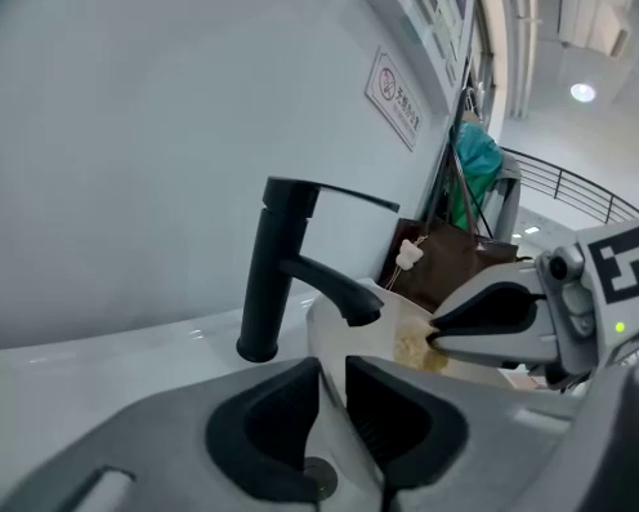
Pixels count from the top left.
Distance of point <166, 176> from the lens?
A. 62.7 cm B. 15.3 cm C. 7.6 cm D. 31.0 cm
Answer: B.
i need the depth for point <247, 102>
A. 17.5 cm B. 12.4 cm
Answer: A.
Point <454, 217> and point <356, 212>: which one is nearer to the camera?
A. point <356, 212> B. point <454, 217>
Answer: A.
Estimate how far from the lens point <223, 174> is.
A. 28.2 cm B. 41.2 cm C. 19.3 cm
Answer: C.
Any idea how far point <266, 154> is from point <166, 176>?
A. 30.5 cm B. 18.5 cm C. 11.2 cm
Answer: C.
